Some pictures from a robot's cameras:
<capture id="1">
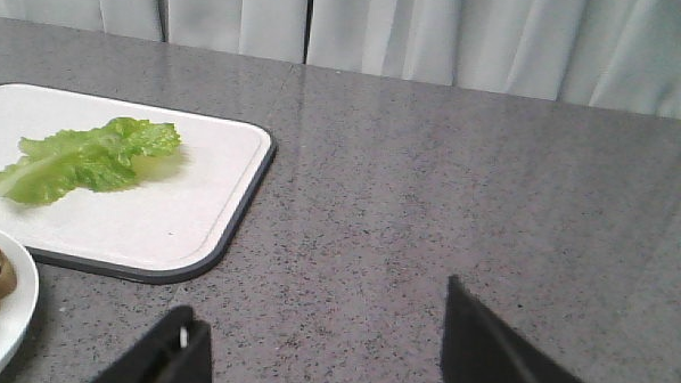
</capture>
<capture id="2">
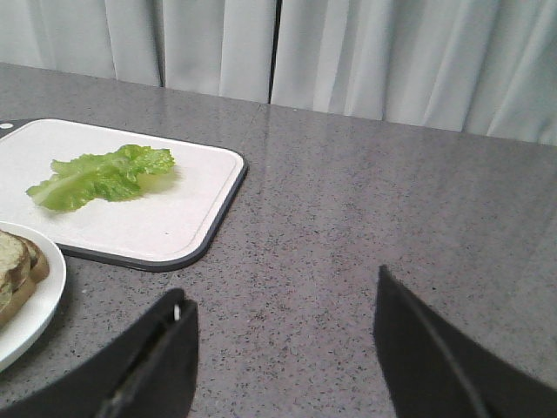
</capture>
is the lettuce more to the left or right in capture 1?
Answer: Left
